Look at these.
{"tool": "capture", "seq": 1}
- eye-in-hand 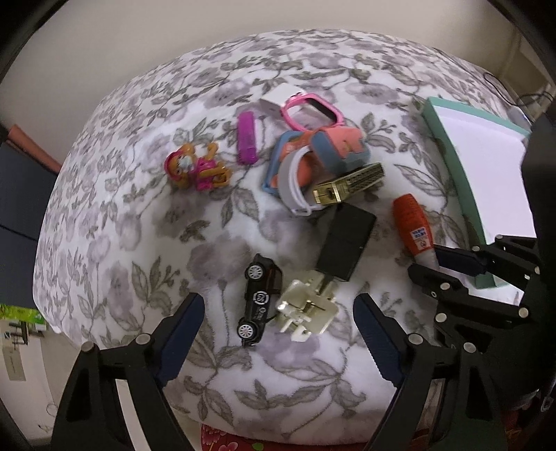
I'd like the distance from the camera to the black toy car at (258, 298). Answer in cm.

The black toy car at (258, 298) sits about 14.5 centimetres away.

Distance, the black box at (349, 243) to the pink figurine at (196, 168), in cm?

Straight line: 15.5 centimetres.

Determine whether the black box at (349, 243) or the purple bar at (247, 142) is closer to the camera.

That's the black box.

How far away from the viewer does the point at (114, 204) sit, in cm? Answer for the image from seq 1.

23.9 centimetres, roughly.

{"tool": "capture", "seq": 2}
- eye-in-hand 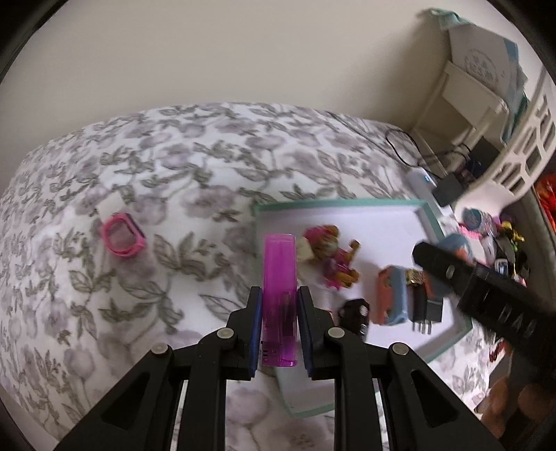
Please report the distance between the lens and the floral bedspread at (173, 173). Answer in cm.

Its depth is about 28.2 centimetres.

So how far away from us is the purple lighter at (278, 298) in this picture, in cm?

The purple lighter at (278, 298) sits about 11.5 centimetres away.

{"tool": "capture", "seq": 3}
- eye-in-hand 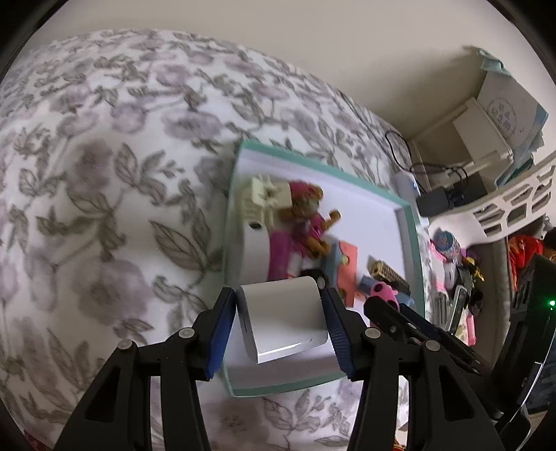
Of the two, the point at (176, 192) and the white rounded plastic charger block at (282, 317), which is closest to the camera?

The closer one is the white rounded plastic charger block at (282, 317).

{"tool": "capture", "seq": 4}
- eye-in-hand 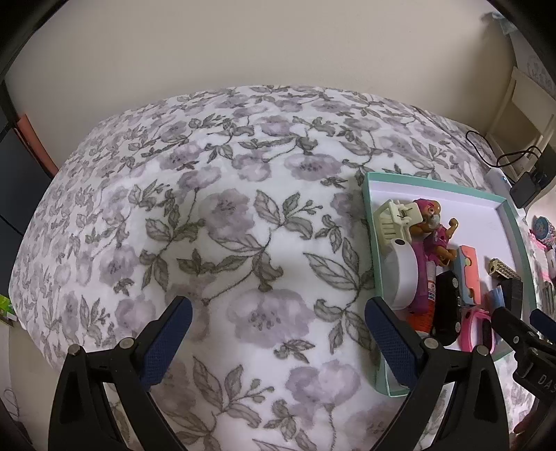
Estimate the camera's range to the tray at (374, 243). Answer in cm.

Somewhere near 19.0 centimetres.

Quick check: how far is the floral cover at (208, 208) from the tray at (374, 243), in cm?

It comes to 18.8 centimetres.

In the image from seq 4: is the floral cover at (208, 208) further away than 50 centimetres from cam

no

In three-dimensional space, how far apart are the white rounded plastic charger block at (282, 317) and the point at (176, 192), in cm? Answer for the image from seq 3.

Estimated: 14.9 centimetres.

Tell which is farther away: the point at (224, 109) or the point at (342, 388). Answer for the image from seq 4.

The farther one is the point at (224, 109).

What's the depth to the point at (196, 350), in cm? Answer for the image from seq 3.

Estimated at 6.9 centimetres.

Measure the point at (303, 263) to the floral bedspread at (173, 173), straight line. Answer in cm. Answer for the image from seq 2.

Around 22.8 centimetres, point to point.

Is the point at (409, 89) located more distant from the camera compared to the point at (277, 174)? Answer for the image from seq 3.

yes

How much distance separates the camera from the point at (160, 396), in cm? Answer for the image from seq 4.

I'd say 14.5 centimetres.

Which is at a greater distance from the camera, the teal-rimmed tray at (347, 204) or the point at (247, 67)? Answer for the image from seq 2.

Looks like the point at (247, 67).

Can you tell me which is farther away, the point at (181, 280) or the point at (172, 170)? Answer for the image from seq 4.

The point at (172, 170) is the farther one.

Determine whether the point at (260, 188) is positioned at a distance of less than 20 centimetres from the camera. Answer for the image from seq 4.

no

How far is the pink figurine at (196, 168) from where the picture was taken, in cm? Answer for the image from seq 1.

I'd estimate 19.0 centimetres.

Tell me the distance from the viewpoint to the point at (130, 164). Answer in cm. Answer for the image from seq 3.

Looks like 16.3 centimetres.

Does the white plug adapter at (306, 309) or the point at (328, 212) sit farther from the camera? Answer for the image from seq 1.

Farther: the point at (328, 212)

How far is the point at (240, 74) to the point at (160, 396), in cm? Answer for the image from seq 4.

Around 62.0 centimetres, point to point.

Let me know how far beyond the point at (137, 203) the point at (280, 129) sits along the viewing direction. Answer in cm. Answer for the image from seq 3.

The point at (280, 129) sits 10.0 centimetres further back.

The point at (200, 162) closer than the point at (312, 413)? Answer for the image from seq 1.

no

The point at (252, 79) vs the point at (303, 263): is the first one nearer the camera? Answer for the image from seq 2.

no

